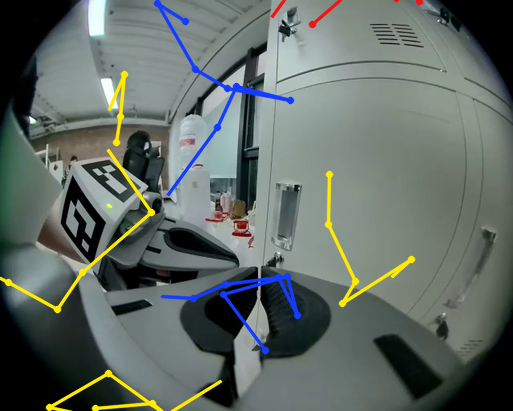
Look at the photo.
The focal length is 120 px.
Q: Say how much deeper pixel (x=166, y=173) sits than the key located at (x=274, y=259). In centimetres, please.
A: 327.0
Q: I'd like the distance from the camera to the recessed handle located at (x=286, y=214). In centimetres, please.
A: 19.3
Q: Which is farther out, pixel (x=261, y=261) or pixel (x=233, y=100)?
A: pixel (x=233, y=100)
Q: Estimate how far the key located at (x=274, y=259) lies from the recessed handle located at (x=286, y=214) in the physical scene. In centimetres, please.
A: 9.3
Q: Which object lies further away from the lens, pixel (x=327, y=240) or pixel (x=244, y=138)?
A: pixel (x=244, y=138)
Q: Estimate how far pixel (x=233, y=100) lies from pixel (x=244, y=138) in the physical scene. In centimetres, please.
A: 80.4
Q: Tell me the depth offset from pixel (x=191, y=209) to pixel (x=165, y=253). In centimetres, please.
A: -101.1
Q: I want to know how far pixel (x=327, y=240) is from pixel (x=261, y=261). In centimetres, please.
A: 14.9
